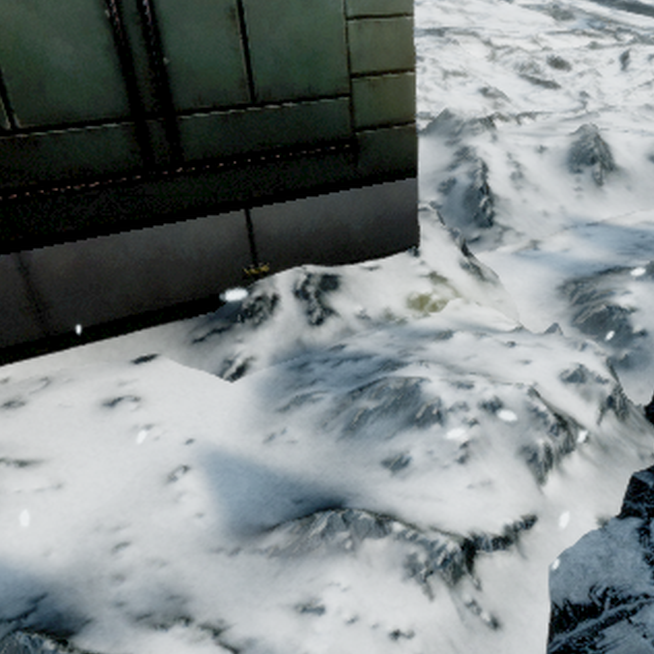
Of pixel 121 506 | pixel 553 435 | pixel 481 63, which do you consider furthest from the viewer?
pixel 481 63

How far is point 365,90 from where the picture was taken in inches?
243

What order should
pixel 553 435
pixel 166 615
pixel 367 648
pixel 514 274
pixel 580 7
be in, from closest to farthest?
1. pixel 367 648
2. pixel 166 615
3. pixel 553 435
4. pixel 514 274
5. pixel 580 7

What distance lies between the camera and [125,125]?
5.36 metres

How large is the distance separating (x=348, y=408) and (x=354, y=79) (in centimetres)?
308

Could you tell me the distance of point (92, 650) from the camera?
121 inches

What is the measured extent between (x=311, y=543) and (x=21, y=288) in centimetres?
324

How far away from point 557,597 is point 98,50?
15.5 ft

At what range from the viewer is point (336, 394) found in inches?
191

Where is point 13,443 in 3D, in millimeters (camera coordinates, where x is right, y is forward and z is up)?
(-2225, 4971, -875)

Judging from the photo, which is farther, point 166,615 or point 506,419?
point 506,419

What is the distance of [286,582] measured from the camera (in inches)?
132

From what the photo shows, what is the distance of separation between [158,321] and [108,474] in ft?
5.52

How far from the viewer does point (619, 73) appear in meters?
16.3

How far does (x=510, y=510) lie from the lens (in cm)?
367

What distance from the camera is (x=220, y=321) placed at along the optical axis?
19.9ft

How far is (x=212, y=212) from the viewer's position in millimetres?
5859

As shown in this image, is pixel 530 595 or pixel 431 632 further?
pixel 530 595

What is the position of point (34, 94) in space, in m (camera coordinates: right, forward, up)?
(-1.96, 5.04, 1.54)

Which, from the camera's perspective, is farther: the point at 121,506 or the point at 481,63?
the point at 481,63

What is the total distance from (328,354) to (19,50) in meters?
2.97

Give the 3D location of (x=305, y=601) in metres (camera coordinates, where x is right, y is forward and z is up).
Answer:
(-0.10, 3.19, -1.38)

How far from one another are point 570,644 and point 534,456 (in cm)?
119
